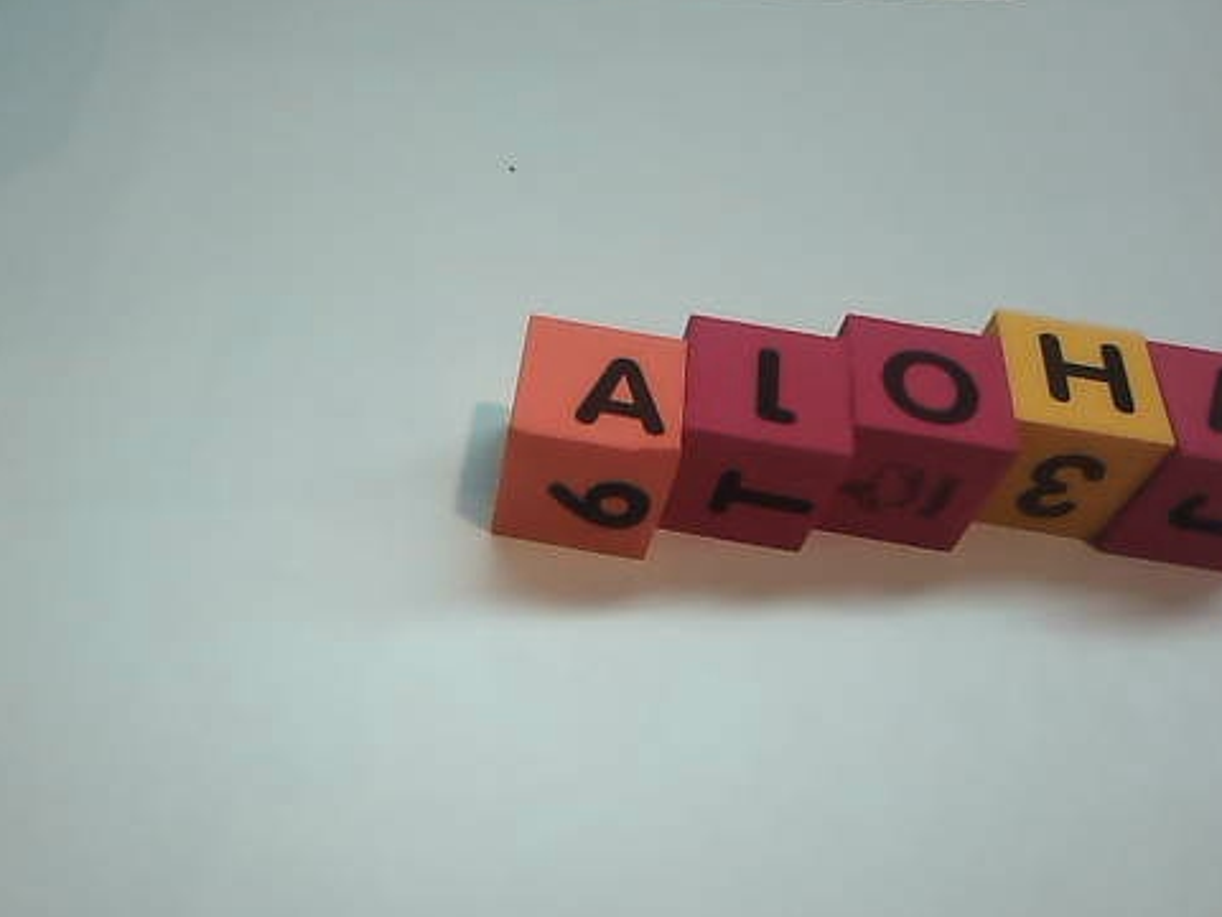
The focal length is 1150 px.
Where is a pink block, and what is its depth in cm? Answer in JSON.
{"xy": [767, 388], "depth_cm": 35.4}
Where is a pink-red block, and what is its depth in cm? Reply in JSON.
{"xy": [1185, 515], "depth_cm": 37.0}
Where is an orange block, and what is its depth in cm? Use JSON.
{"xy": [591, 462], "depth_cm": 34.1}
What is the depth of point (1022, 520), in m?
0.389
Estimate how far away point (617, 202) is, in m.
0.483
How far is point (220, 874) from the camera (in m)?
0.300
